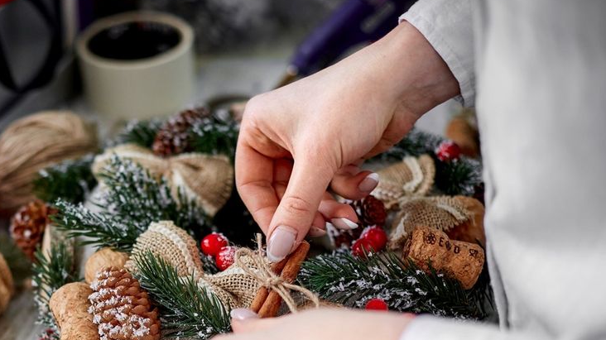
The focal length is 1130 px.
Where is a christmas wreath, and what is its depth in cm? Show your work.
Location: (217, 263)
Endpoints: (34, 287), (479, 219)
Size in pixels = √((479 − 34)² + (287 − 219)²) = 450 px
Actual size ≈ 22.7 cm
Distance = focal length × actual size ÷ size in pixels = 1130 × 22.7 ÷ 450 = 57.0 cm
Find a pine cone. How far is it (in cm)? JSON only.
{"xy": [123, 315], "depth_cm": 53.5}
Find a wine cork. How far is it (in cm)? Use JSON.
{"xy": [77, 324], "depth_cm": 54.4}
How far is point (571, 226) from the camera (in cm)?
42.6
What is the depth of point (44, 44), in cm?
81.5
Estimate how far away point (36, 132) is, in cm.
71.0
